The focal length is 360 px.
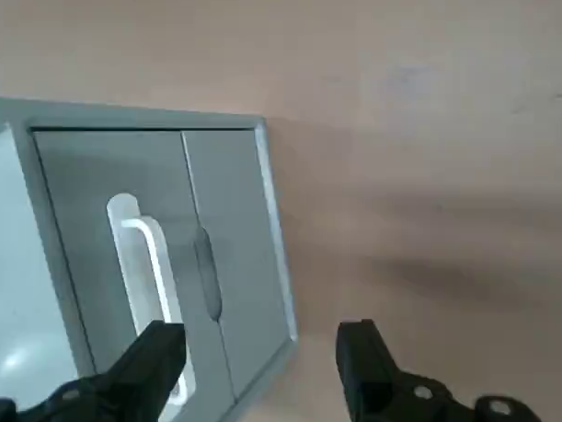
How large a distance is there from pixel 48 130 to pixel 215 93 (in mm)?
317

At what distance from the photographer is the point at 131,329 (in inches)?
11.42

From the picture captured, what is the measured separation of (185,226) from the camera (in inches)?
14.05

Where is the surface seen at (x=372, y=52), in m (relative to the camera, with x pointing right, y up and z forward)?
(0.109, 0.189, 0.425)

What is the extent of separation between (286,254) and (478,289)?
0.256m

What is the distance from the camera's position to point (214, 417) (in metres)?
0.372

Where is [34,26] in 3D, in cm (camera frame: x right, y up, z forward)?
(-46.2, 34.6, 67.4)

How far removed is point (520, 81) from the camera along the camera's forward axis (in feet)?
1.203

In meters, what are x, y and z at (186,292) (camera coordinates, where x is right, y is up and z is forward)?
(-0.093, -0.080, 0.350)

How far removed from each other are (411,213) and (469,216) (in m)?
0.065

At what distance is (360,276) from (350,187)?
4.86 inches

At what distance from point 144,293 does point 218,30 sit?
38.8cm

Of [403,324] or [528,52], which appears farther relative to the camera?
[403,324]

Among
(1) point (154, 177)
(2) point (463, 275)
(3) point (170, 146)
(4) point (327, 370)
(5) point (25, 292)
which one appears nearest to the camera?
(5) point (25, 292)

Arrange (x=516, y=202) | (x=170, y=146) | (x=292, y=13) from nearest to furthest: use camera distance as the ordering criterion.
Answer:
(x=170, y=146) < (x=516, y=202) < (x=292, y=13)

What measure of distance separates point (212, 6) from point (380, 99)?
27.5cm

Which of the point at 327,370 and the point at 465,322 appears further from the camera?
the point at 327,370

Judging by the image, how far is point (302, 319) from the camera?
540 mm

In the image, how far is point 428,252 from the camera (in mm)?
440

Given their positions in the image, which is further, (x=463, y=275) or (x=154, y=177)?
(x=463, y=275)

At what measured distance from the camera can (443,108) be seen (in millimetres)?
402

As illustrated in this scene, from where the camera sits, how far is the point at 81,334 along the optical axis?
0.817 feet

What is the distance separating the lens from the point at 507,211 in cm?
39.4
